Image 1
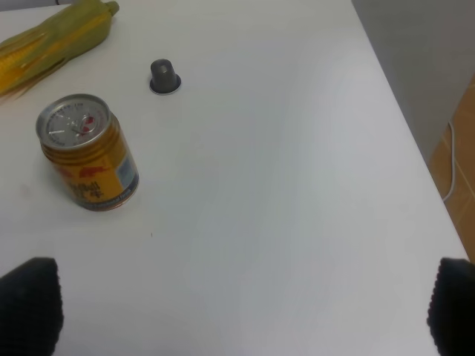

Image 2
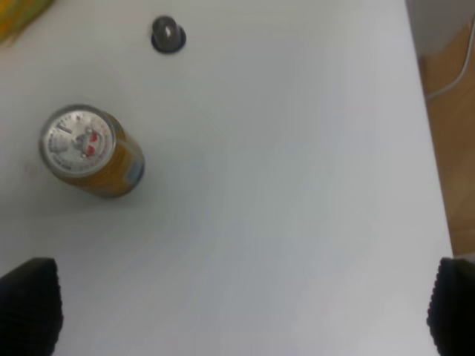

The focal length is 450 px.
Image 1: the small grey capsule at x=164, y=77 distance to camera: 20.0 inches
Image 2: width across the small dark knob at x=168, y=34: 1.5 inches
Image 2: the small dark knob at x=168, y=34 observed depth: 17.6 inches
